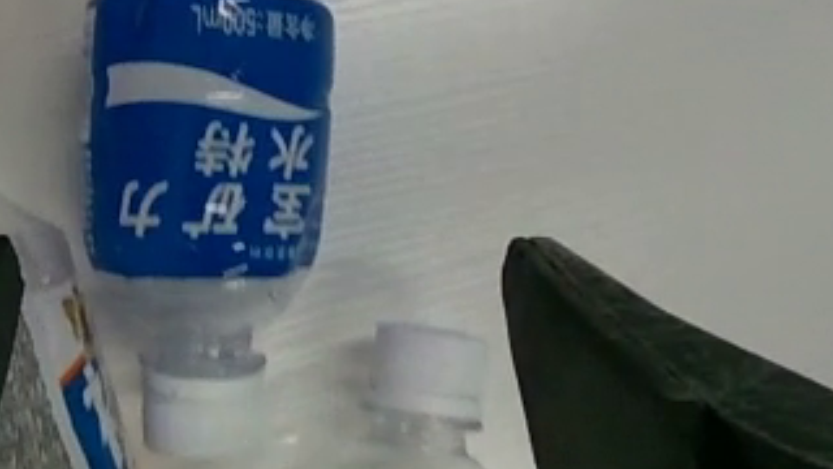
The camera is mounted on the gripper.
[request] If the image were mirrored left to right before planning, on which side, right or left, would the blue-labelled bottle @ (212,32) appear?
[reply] right
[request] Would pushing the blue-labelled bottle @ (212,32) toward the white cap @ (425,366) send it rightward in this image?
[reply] yes
